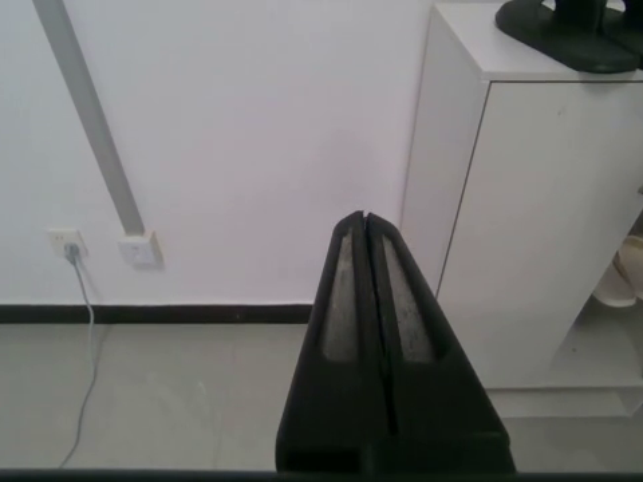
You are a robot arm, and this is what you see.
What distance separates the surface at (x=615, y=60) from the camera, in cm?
The depth is 36.5 cm.
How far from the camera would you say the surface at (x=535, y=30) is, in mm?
Around 414 mm.
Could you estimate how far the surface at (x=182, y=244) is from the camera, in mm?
It's about 832 mm away.
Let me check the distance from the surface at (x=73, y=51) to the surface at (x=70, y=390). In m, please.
Around 0.638 m, point to point.
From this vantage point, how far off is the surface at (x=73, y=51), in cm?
Somewhere near 60.1 cm.
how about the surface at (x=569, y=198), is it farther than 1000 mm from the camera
no
